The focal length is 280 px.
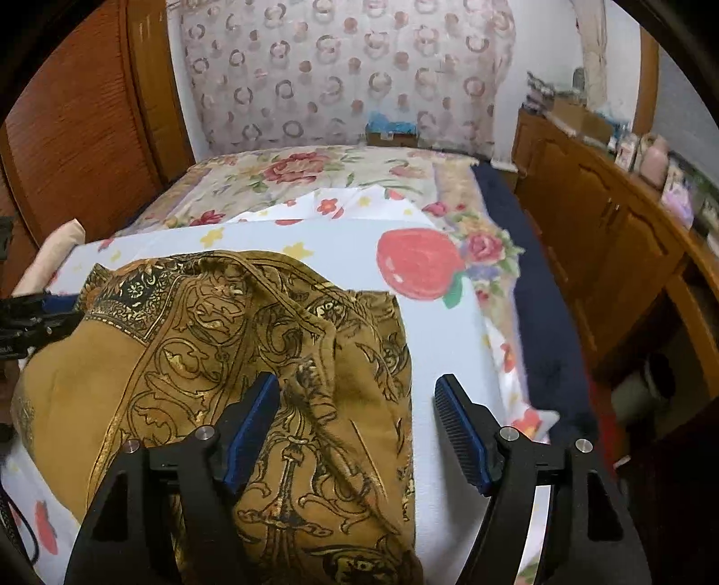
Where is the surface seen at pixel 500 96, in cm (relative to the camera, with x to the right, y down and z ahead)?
(94.5, -137.9, 128.9)

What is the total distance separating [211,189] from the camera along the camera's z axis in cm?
104.3

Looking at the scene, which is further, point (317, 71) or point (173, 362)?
point (317, 71)

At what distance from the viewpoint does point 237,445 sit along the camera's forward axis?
0.069 m

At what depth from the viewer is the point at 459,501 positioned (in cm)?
10.0

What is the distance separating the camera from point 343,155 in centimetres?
116.9

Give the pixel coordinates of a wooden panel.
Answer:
(90, 126)

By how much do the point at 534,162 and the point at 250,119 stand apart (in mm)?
1936

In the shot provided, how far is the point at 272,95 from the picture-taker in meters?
1.453

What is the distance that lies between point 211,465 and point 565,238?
1530 millimetres

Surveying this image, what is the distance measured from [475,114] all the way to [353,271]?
1.918m

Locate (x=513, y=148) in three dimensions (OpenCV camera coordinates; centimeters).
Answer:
(111.1, -112.0, 154.5)

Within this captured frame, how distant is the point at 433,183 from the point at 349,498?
3.570 ft

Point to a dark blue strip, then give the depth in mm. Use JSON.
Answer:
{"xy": [539, 315], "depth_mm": 546}

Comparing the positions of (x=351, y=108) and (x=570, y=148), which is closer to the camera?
(x=570, y=148)

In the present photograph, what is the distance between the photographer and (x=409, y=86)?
136.6cm

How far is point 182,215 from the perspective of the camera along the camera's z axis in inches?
36.31

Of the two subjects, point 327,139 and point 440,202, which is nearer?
point 440,202

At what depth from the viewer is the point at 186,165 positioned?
1712 millimetres
